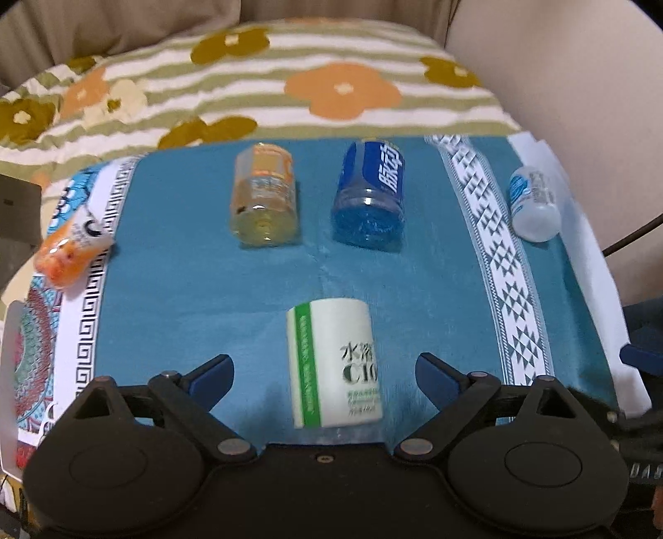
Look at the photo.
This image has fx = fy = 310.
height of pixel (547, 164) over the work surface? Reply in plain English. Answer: It's 0.034 m up.
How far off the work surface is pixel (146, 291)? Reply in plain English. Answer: Its height is 0.000 m.
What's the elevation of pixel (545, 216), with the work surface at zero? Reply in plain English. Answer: It's 0.049 m up.
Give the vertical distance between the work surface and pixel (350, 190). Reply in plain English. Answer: Its height is 0.056 m.
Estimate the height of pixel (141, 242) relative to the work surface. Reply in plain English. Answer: Its height is 0.000 m.
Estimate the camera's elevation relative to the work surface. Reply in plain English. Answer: It's 0.254 m up.
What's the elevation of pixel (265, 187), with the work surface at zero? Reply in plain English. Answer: It's 0.058 m up.
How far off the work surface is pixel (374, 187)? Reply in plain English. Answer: It's 0.063 m up.
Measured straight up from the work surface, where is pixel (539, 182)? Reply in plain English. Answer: It's 0.057 m up.
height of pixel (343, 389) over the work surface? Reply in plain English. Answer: Its height is 0.064 m.
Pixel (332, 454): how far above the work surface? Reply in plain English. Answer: Its height is 0.185 m.
